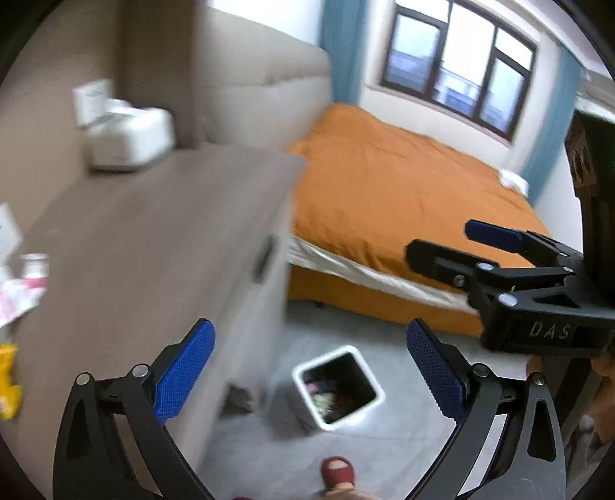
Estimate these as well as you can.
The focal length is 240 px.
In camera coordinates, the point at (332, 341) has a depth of 38.0 inches.
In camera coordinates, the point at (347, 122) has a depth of 52.6 inches.
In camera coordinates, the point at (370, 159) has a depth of 41.7 inches.
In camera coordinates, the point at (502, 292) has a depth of 2.4 inches.
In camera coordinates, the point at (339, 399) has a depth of 29.0 inches.
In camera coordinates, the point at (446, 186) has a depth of 40.6 inches.
